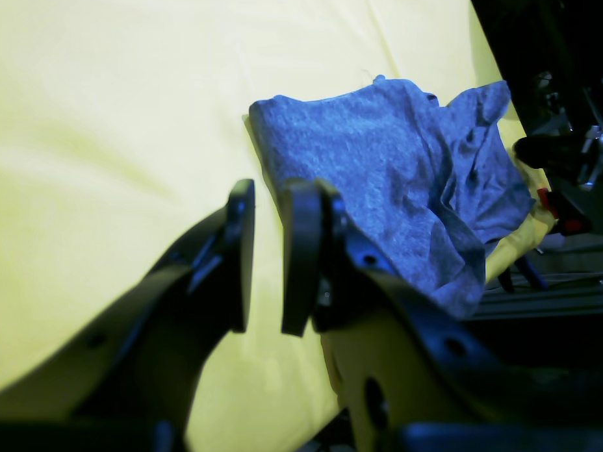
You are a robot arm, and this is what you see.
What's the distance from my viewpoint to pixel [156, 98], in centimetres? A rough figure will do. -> around 21 centimetres
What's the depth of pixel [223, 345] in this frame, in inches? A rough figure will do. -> around 8 inches
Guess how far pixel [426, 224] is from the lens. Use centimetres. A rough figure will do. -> around 32 centimetres
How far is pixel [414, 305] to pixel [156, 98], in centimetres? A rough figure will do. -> around 20 centimetres
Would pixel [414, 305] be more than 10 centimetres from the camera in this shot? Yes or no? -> no
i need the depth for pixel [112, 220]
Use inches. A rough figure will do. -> around 7 inches
